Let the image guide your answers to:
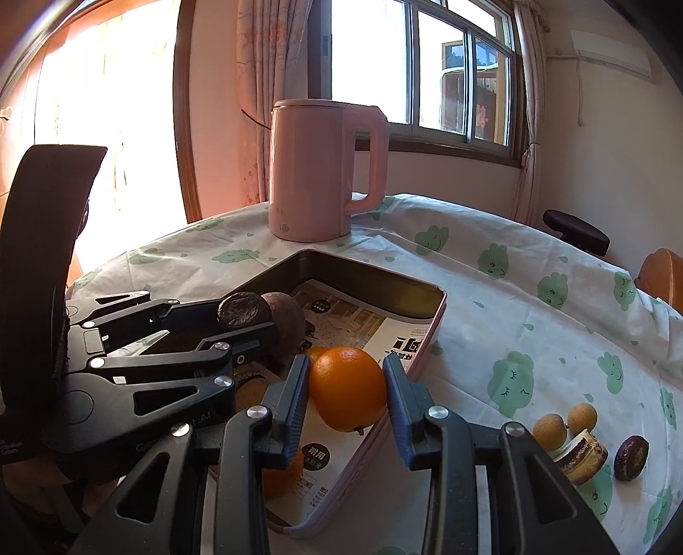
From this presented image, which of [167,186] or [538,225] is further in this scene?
[538,225]

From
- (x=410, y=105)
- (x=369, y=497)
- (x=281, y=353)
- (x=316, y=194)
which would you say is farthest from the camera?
(x=410, y=105)

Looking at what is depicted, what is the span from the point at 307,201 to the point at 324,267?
146 mm

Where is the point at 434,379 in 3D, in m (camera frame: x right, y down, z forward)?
(0.068, 0.065, 0.182)

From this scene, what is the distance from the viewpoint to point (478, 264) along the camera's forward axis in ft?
1.039

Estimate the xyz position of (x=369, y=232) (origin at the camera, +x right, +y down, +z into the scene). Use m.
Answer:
(0.039, -0.097, 0.402)

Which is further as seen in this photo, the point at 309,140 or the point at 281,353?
the point at 309,140

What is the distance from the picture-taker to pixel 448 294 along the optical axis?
270 mm

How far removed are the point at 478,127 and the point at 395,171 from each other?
0.925m

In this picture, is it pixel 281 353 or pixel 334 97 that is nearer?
pixel 281 353

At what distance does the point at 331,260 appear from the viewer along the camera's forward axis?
25.4 cm

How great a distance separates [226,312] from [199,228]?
0.307 m

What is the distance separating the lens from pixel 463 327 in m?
0.228

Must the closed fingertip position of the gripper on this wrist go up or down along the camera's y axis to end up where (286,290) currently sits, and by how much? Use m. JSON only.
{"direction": "up", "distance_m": 0.040}

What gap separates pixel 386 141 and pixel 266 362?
1.015 feet

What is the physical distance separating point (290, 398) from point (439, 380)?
5.35 inches

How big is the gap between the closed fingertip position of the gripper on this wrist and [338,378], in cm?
2.9

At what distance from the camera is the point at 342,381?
99 mm

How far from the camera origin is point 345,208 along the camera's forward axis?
380 millimetres

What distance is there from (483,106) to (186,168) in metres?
1.934

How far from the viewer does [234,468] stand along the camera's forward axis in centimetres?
5.0

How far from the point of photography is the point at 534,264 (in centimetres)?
27.2

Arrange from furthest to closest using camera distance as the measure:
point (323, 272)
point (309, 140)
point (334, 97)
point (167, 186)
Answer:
point (334, 97)
point (167, 186)
point (309, 140)
point (323, 272)

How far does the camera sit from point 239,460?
0.175 ft

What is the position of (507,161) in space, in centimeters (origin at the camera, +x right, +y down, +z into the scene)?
(125.1, -101.9, 153.3)

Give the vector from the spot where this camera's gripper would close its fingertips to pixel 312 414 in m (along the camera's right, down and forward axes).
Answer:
(-0.022, 0.042, 0.028)

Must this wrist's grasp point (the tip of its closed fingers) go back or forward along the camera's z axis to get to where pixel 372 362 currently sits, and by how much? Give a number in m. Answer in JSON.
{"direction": "back", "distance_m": 0.022}
